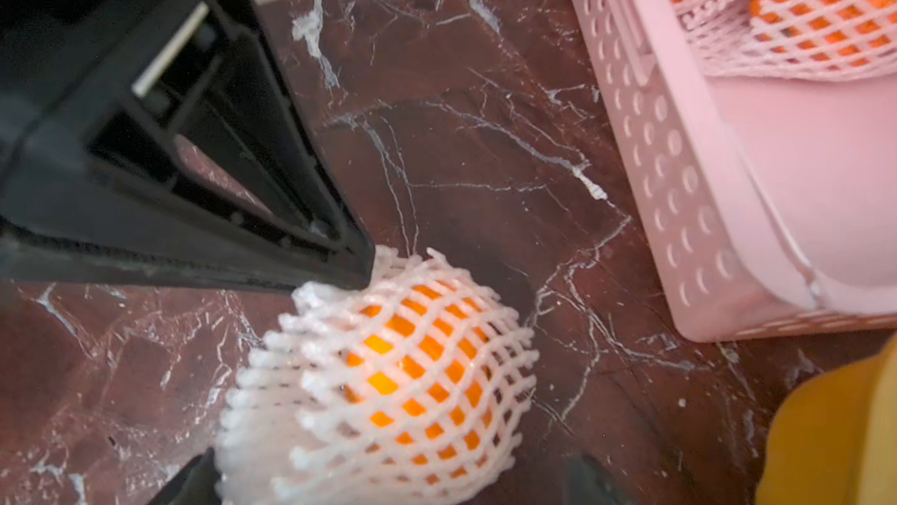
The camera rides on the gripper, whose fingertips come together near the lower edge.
With the gripper as reference, the pink basket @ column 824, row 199 sits to the right.
In the end effector frame, the vertical misalignment between the approach axis and the pink basket is 15mm up.
